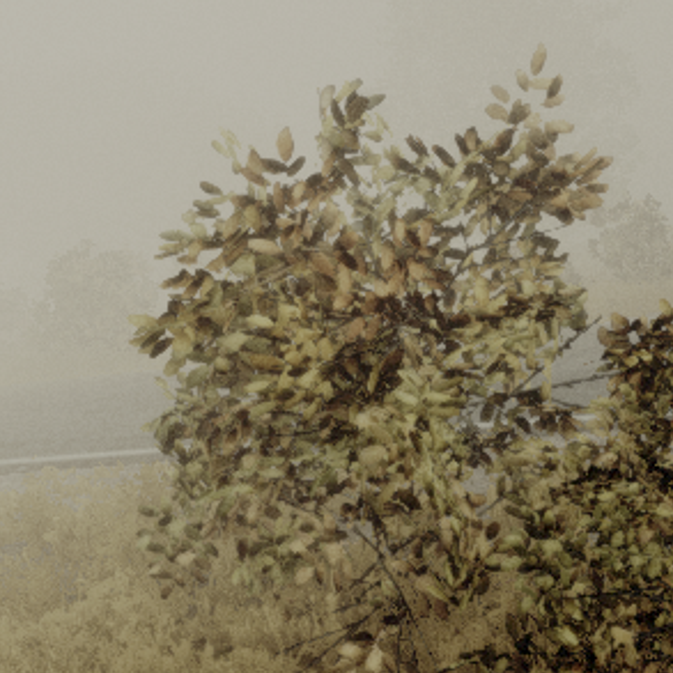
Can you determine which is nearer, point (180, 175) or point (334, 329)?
point (334, 329)

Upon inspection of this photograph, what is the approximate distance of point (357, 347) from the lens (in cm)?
391

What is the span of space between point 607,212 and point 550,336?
17.8 metres

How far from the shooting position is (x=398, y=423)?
3317mm

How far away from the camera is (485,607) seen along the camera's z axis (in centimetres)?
486

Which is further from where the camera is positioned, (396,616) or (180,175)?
(180,175)

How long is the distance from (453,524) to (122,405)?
468 inches

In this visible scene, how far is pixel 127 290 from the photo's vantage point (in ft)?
80.6

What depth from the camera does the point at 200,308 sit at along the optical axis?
3714 mm

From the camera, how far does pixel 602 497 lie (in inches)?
115

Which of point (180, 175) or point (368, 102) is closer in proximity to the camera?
point (368, 102)

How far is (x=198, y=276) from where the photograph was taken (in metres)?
3.65

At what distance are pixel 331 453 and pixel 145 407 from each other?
10.5m

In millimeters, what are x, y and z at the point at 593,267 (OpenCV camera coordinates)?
(9851, -2616, 26951)

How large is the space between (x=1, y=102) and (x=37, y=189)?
6.57 metres

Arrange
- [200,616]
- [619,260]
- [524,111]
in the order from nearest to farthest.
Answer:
1. [524,111]
2. [200,616]
3. [619,260]

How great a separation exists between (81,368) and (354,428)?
20.1 meters

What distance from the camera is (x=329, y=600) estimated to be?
17.2 feet

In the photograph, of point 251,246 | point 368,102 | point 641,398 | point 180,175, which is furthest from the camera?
point 180,175

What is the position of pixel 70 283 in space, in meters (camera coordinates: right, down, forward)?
(-7.72, -1.55, 22.94)

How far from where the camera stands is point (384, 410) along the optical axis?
326 centimetres
